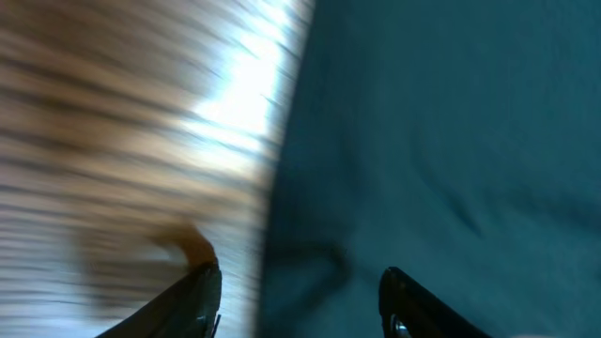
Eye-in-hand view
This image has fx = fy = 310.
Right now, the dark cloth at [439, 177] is 7 cm from the gripper tips.
